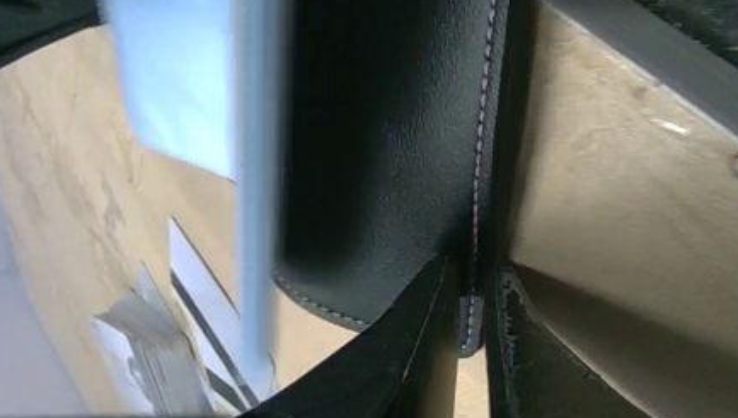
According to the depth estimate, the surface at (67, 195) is 50.5 centimeters from the camera.
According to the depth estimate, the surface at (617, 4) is 11.7 centimeters from the camera.
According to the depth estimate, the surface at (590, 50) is 11.0 centimeters from the camera.
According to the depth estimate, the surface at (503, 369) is 9.0 centimeters from the camera.
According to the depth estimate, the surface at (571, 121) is 11.9 centimeters from the camera.
